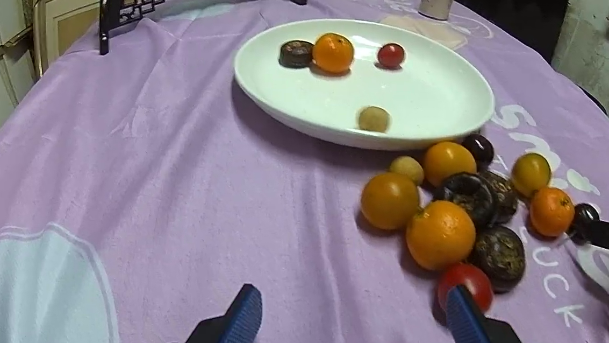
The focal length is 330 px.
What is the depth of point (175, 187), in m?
0.200
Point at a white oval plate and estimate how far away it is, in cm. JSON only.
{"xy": [422, 87], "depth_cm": 33.9}
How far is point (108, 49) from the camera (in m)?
0.369
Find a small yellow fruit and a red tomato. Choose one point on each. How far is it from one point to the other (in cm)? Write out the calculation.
Small yellow fruit: at (372, 118), depth ≈ 25.0 cm
Red tomato: at (390, 55), depth ≈ 34.2 cm
Offset across the image ≈ 10.2 cm
Depth offset = 34.2 - 25.0 = 9.2 cm
Total distance = sqrt(offset across the image^2 + depth offset^2) = sqrt(10.2^2 + 9.2^2) = 13.7 cm
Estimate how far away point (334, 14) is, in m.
0.507
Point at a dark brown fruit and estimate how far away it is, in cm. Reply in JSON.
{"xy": [295, 53], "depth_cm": 31.8}
